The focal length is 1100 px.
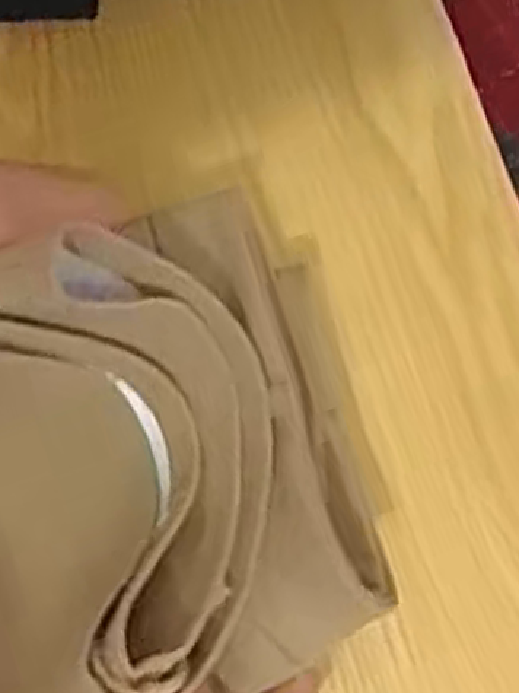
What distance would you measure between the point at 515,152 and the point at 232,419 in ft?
1.441

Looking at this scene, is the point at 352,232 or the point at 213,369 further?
the point at 352,232

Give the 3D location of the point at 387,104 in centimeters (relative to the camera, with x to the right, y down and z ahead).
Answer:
(5.8, -11.0, 49.5)

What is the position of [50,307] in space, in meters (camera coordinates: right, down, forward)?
(-0.074, -0.014, 0.388)

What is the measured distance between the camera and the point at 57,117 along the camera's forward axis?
521 millimetres

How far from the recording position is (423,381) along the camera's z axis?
19.30 inches

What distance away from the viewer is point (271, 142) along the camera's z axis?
1.641 feet

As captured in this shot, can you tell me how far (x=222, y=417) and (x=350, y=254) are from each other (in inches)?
5.12

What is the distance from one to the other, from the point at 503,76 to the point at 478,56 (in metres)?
0.022

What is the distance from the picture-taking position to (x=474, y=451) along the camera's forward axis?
0.486 m

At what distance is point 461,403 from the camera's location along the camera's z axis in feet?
1.600

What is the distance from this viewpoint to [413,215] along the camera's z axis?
19.43 inches

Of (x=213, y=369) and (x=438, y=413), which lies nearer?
(x=213, y=369)

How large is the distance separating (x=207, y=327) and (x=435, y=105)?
17.0 cm

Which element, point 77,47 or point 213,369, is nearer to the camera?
point 213,369

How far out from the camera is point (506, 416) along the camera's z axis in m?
0.485

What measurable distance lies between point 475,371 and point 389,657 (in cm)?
12.8

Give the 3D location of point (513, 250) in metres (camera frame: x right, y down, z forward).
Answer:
(0.114, -0.043, 0.491)

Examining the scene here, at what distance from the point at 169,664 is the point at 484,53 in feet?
1.751

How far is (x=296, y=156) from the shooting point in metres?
0.500

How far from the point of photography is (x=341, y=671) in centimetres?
48.0
